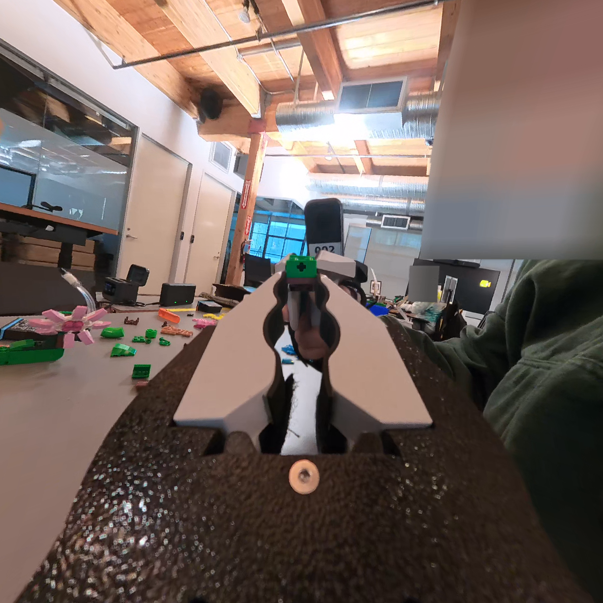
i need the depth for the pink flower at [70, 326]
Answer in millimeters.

262 mm

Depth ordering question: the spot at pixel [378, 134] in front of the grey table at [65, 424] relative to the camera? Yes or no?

No

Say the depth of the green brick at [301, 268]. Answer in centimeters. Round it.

14 cm

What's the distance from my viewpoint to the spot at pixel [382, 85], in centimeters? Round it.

247 cm

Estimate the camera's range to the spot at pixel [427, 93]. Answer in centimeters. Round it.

243 cm

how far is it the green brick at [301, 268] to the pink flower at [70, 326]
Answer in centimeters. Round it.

27 cm

